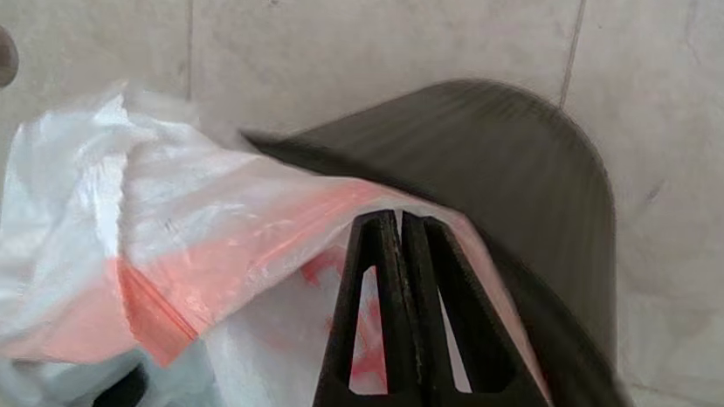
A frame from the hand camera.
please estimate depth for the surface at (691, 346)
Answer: approximately 395 mm
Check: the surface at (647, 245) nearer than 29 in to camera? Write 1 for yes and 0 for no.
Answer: 1
